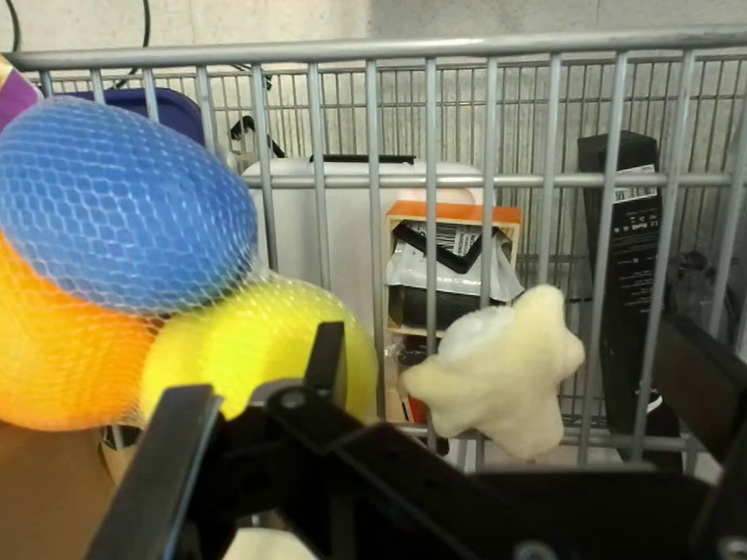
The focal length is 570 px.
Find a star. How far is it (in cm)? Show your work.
Pixel: (510, 381)
Endpoints: (430, 414), (584, 352)
Apparent size = √((584 - 430)² + (414 - 352)²) = 166 px
Actual size ≈ 5.8 cm
Depth = focal length · actual size / apparent size = 570 · 5.8 / 166 = 19.9 cm
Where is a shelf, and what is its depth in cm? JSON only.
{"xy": [447, 50], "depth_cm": 18.5}
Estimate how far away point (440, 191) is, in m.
0.613
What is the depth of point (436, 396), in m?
0.192
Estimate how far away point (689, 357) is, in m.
0.143
